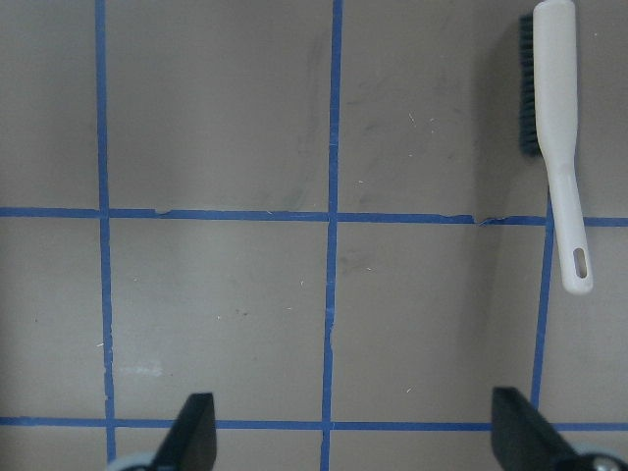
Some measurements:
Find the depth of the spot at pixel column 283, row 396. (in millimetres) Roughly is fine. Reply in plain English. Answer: That's 513 mm.
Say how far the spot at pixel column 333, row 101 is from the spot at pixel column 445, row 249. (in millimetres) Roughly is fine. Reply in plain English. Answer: ~199 mm
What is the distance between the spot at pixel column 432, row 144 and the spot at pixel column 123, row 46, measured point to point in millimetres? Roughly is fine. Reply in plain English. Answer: The distance is about 334 mm.
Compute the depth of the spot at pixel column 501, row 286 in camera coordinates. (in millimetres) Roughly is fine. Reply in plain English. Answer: It's 500 mm away.
